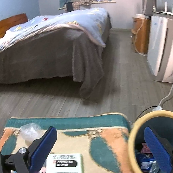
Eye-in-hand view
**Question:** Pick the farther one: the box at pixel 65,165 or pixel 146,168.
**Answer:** Farther: pixel 146,168

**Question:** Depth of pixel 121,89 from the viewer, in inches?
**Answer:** Its depth is about 31.1 inches.

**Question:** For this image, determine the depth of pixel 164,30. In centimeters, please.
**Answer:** 55.0 centimeters, roughly.

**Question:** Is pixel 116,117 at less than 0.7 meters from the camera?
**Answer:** yes

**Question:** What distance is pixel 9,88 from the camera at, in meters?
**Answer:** 1.083 meters, roughly.

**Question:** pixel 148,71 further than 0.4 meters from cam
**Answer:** yes

